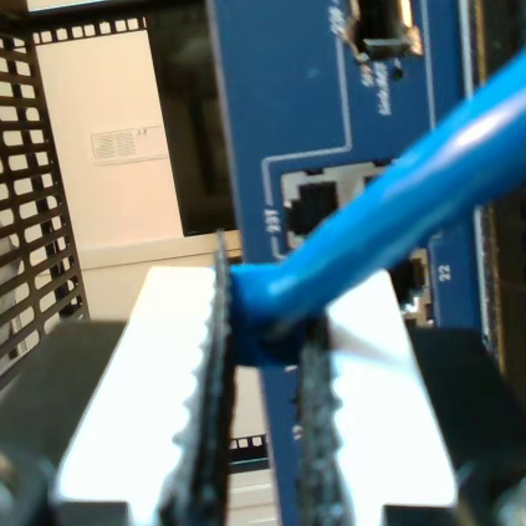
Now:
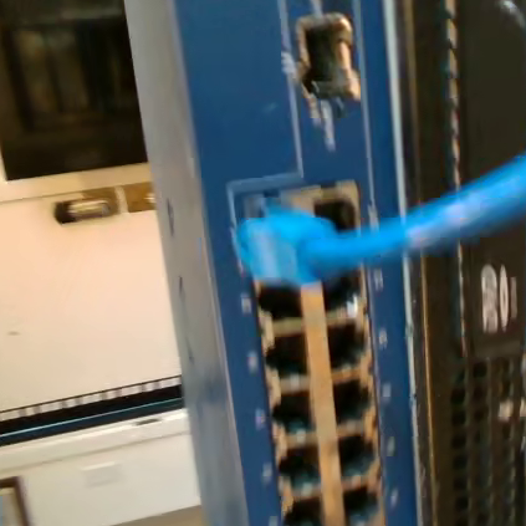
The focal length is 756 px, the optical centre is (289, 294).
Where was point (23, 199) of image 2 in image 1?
[202, 254]
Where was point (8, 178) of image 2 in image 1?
[185, 233]
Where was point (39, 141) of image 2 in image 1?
[217, 199]
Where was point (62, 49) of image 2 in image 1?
hidden
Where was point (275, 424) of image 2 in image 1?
moved
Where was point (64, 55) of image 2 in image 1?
hidden
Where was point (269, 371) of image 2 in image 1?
moved
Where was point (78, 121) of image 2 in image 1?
hidden
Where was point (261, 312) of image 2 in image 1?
moved
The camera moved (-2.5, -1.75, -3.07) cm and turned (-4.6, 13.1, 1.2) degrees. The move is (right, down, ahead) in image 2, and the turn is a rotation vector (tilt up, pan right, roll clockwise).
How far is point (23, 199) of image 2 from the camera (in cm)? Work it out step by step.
In image 1: (202, 254)
Lens distortion: small
Corrected for the turn = (202, 254) rotated by (4.6, -13.1, -1.2) degrees = (16, 192)
Disparity in x = 16 - 23 = -7 px, too small to triangulate
Depth ≈ 257.7 cm
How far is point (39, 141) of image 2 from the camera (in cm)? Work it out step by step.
In image 1: (217, 199)
Lens distortion: small
Corrected for the turn = (217, 199) rotated by (4.6, -13.1, -1.2) degrees = (30, 133)
Disparity in x = 30 - 39 = -9 px, too small to triangulate
Depth ≈ 255.1 cm
